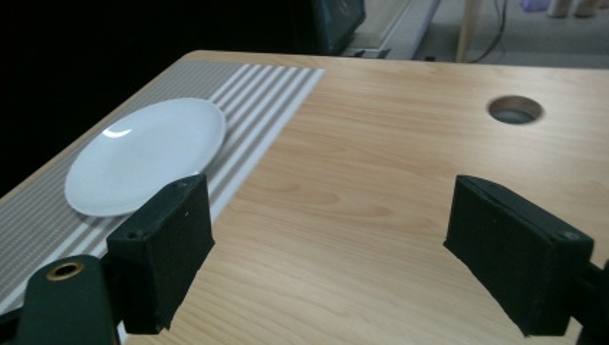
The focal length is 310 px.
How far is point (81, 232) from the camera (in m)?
0.331
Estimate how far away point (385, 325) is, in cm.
21.1
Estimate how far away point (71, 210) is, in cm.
35.8
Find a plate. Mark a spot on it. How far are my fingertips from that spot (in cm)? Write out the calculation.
Where the fingertips would meet: at (328, 190), depth ≈ 11.2 cm
Plate: at (144, 154), depth ≈ 40.0 cm
Ahead = object depth - fingertip depth = 40.0 - 11.2 = 28.8 cm
Right of the fingertips ≈ -21.4 cm
Down from the fingertips ≈ -2.9 cm
Total distance = sqrt(ahead^2 + right^2 + down^2) = sqrt(28.8^2 + (-21.4)^2 + (-2.9)^2) = 36.0 cm
